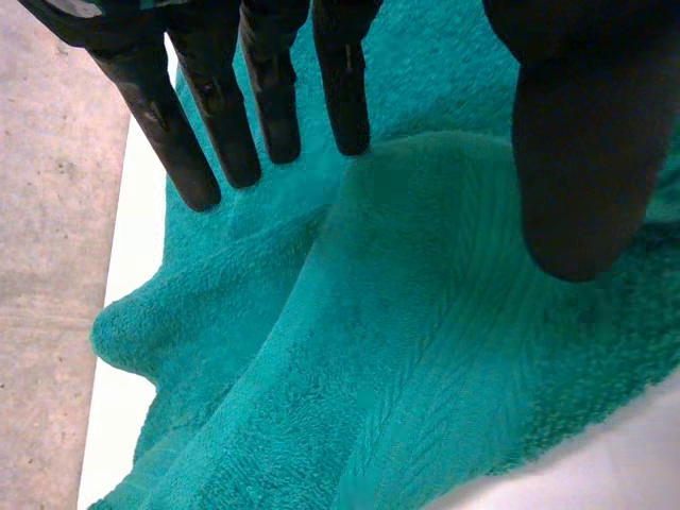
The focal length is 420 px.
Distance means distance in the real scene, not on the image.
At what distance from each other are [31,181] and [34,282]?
138 mm

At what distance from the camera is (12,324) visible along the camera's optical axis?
47.2 cm

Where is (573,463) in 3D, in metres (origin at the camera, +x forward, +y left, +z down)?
(0.114, -0.064, 0.057)

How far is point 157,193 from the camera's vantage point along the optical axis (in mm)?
447

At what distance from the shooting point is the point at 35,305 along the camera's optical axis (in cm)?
49.3

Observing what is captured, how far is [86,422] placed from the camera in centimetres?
48.8

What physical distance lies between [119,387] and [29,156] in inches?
13.69

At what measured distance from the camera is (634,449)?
106 millimetres

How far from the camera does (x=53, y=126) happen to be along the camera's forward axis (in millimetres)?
580

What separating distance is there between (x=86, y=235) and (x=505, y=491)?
59.9 centimetres

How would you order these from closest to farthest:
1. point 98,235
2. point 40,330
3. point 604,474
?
point 604,474 < point 40,330 < point 98,235

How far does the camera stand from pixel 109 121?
642mm

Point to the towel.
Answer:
(425, 351)

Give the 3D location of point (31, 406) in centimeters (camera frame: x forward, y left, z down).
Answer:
(45.9, 34.4, 16.4)

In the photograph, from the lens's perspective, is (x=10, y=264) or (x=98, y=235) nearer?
(x=10, y=264)

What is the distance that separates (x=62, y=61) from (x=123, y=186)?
0.22 metres

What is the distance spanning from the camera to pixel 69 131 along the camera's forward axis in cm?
59.2

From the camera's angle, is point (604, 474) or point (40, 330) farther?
point (40, 330)
